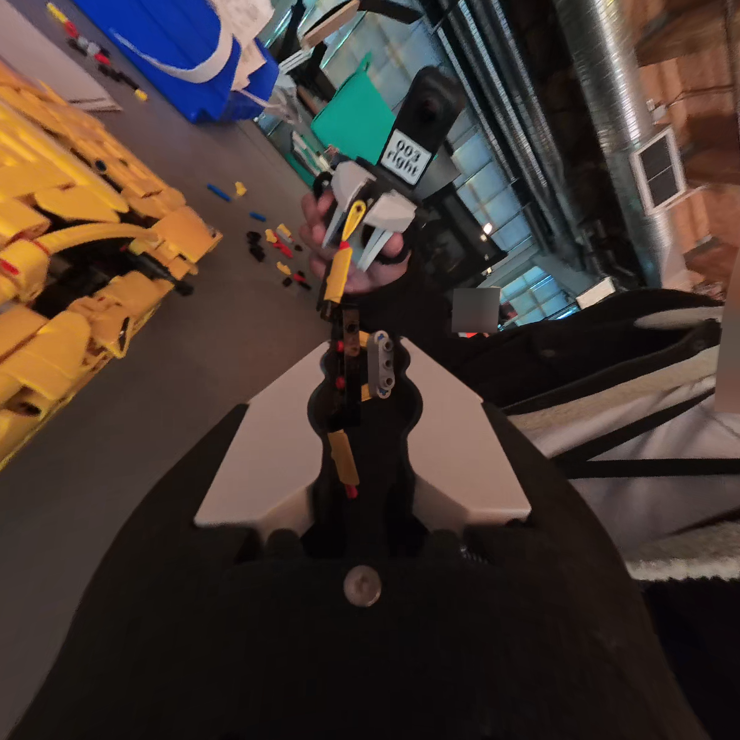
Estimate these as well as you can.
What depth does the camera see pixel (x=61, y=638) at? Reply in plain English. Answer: The camera is 9.6 cm from pixel (x=61, y=638).
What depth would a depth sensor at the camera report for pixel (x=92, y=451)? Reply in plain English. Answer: Approximately 12.7 cm.
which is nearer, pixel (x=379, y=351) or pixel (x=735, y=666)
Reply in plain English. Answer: Pixel (x=379, y=351) is closest.
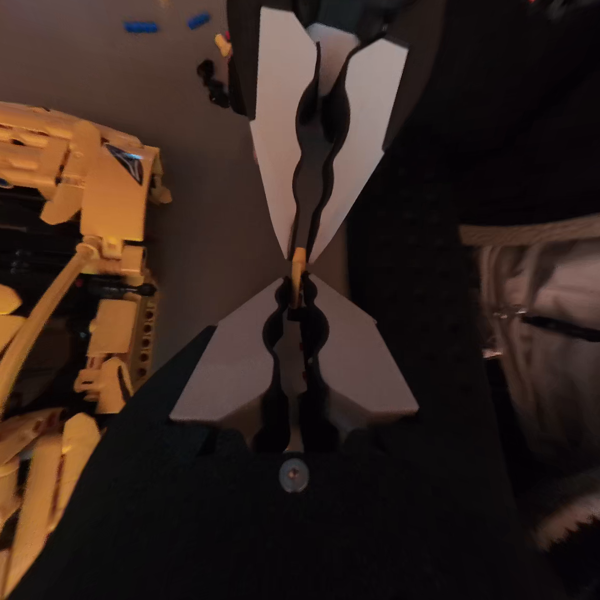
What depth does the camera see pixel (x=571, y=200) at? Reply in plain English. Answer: The camera is 20.7 cm from pixel (x=571, y=200).
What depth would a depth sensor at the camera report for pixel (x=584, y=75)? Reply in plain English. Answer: Approximately 19.5 cm.
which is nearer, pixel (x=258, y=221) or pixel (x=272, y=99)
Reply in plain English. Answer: Pixel (x=272, y=99) is closest.
